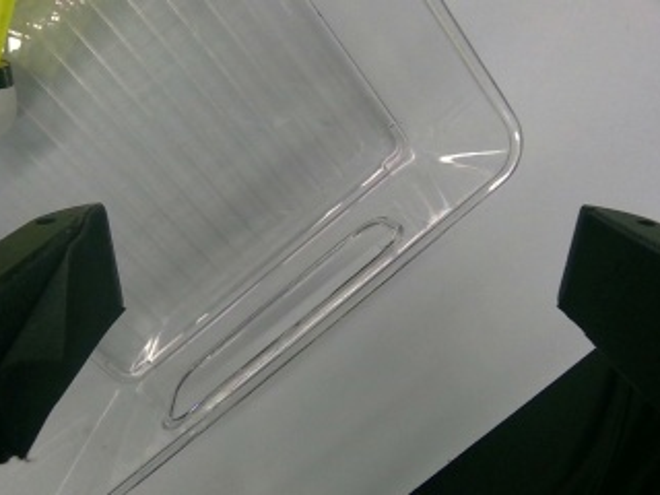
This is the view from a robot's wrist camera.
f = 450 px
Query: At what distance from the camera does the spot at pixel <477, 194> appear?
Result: Around 7.6 inches.
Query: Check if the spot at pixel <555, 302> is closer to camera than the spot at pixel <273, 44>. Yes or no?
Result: No.
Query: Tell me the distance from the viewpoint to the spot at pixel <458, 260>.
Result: It's roughly 7.8 inches from the lens.
